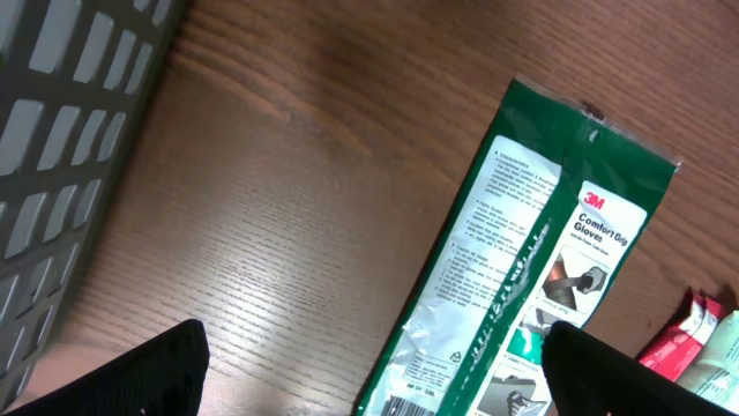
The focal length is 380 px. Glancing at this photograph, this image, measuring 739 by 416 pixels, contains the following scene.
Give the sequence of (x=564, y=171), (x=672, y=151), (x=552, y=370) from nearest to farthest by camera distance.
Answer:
(x=552, y=370), (x=564, y=171), (x=672, y=151)

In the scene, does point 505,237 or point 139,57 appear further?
point 505,237

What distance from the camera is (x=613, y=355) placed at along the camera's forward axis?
0.069 metres

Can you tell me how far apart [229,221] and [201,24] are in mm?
122

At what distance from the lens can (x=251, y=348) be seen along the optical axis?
0.846 ft

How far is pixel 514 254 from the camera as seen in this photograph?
0.255 metres

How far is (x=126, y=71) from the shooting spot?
17.7 centimetres

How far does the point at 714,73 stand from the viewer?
0.269m

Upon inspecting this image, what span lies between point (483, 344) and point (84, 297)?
0.879 ft

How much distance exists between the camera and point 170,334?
0.270 ft

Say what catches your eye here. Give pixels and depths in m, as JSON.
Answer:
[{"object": "glove pack", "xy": [543, 266], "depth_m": 0.256}]

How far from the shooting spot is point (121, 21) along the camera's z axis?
0.157 m

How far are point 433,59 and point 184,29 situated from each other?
0.157 metres

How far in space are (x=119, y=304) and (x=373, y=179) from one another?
7.33 inches

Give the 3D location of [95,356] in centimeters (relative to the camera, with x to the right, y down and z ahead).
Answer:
(-18.4, 9.8, 24.7)

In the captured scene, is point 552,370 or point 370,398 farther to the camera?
point 370,398

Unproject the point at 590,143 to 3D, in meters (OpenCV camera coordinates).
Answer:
(0.150, -0.045, 0.256)

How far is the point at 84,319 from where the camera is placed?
0.243 m
